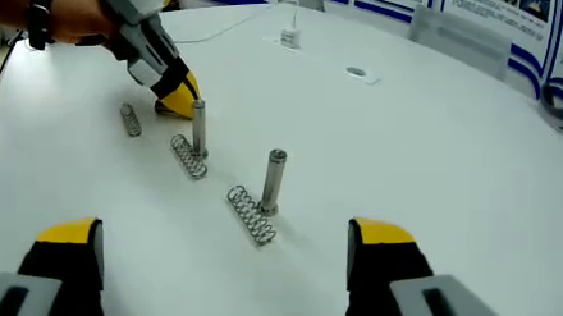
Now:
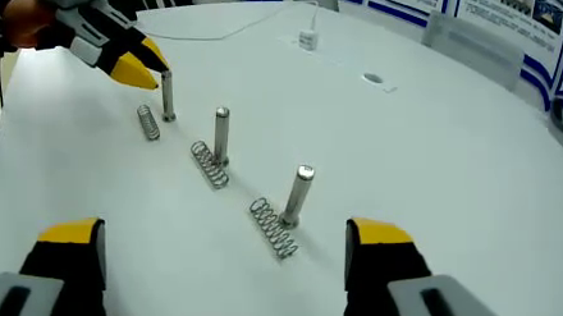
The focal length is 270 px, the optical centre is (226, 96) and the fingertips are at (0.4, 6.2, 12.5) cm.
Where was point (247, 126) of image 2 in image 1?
[229, 119]
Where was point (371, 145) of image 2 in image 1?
[353, 135]
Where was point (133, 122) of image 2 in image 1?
[117, 120]
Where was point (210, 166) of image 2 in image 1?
[189, 158]
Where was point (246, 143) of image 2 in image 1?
[225, 136]
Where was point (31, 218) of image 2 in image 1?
[23, 218]
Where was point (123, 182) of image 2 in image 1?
[107, 177]
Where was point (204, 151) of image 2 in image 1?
[183, 144]
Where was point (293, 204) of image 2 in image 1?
[269, 190]
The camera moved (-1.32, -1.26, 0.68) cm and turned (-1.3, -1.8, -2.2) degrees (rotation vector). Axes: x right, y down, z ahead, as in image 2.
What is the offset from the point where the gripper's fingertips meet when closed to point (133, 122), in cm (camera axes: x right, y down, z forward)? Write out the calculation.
Same point in image 1: (117, 120)
Lens distortion: small
Without the rotation = (117, 120) rotated by (1.3, 1.8, 2.2) degrees = (126, 110)
Parallax in y = 110 − 122 = -12 px
Pixels from centre = 110 − 96 = 14 px
Depth = (focal length × move down − pixels from centre × move ahead) ÷ parallax = (270 × (-1.26) − 14 × 0.68) ÷ (-12) = (-340.2 − 9.52) ÷ (-12) = -349.72 ÷ (-12) = 29.1 cm
Right of the camera ≈ -10.5 cm
Down from the camera ≈ 2.9 cm
From the fingertips = (right, down, depth) − fingertips = (-10.5, 2.9, 29.1) − (0.4, 6.2, 12.5) = (-10.9, -3.3, 16.6) cm
Between the fingers? no
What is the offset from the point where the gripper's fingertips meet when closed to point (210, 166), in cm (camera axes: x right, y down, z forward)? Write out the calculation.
Same point in image 1: (189, 158)
Lens distortion: small
Without the rotation = (189, 158) rotated by (1.3, 1.8, 2.2) degrees = (196, 150)
Parallax in y = 150 − 166 = -16 px
Pixels from centre = 150 − 96 = 54 px
Depth = (focal length × move down − pixels from centre × move ahead) ÷ parallax = (270 × (-1.26) − 54 × 0.68) ÷ (-16) = (-340.2 − 36.72) ÷ (-16) = -376.92 ÷ (-16) = 23.6 cm
Right of the camera ≈ -1.4 cm
Down from the camera ≈ 6.3 cm
From the fingertips = (right, down, depth) − fingertips = (-1.4, 6.3, 23.6) − (0.4, 6.2, 12.5) = (-1.8, 0.1, 11.1) cm
Between the fingers? no
